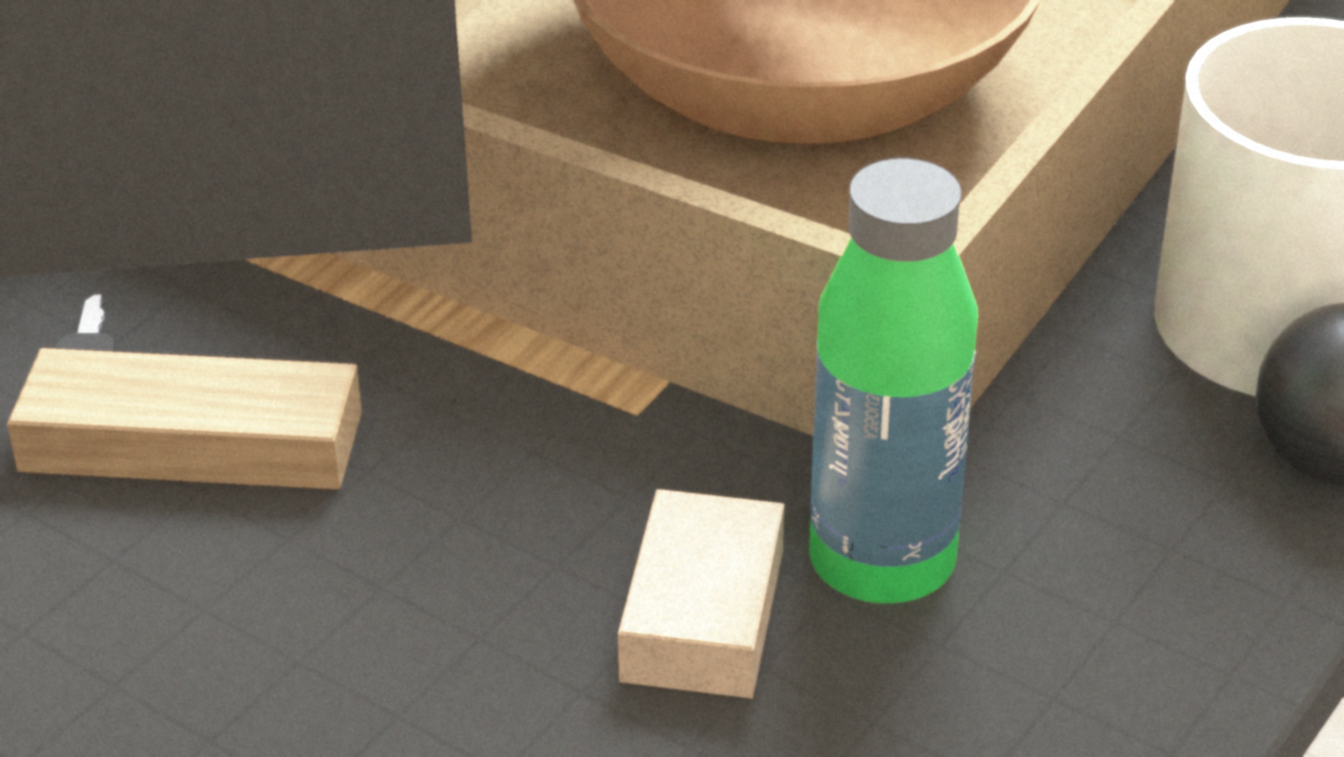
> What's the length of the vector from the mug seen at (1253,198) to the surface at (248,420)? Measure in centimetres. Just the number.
32.0
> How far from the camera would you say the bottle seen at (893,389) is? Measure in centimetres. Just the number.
71.6
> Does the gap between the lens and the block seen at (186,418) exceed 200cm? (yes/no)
No.
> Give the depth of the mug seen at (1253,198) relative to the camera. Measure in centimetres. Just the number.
79.8
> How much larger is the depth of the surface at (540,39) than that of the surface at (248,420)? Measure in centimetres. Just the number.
20.4
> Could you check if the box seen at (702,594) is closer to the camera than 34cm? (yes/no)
No.
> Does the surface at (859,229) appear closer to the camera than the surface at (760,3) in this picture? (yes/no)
Yes.
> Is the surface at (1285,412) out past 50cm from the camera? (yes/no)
Yes.
